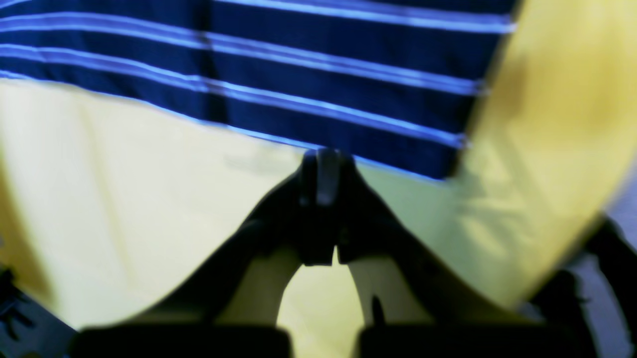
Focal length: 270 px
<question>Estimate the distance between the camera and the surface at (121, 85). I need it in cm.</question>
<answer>That's 21.7 centimetres.</answer>
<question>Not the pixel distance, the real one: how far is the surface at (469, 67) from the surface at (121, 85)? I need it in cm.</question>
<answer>25.2 centimetres or so.</answer>
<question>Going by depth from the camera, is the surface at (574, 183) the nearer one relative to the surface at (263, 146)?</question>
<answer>yes</answer>
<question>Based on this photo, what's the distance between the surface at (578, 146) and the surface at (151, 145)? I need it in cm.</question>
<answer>About 29.2 centimetres.</answer>
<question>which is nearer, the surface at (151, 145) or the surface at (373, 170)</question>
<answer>The surface at (373, 170) is the nearer one.</answer>
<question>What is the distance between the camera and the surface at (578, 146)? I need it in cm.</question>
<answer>The camera is 13.8 centimetres from the surface at (578, 146).</answer>
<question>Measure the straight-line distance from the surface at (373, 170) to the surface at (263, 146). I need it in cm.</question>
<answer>Roughly 8.1 centimetres in a straight line.</answer>
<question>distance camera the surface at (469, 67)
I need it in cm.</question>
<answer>Close to 13.8 centimetres.</answer>
